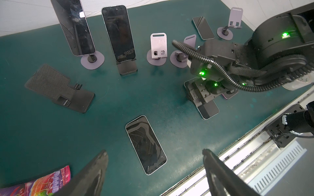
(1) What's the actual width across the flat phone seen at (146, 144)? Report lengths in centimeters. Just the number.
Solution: 7.1
